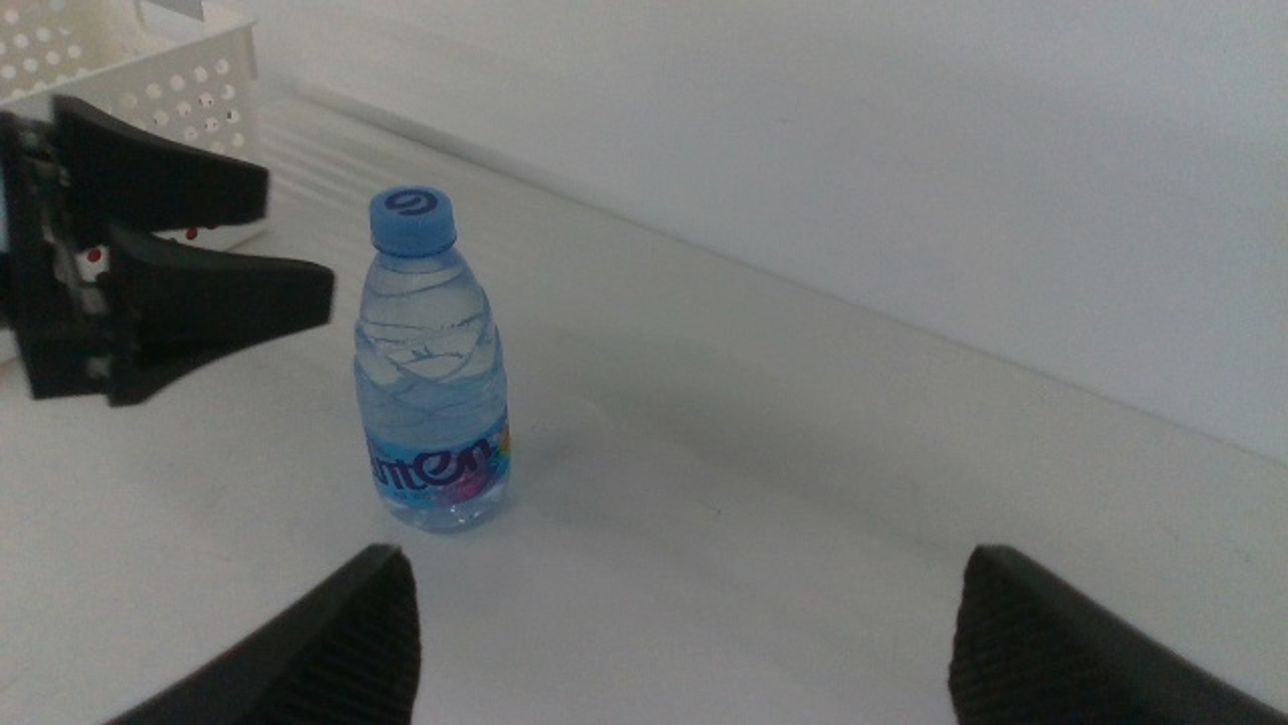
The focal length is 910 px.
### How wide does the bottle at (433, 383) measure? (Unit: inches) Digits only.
2.4

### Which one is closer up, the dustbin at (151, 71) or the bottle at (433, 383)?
bottle

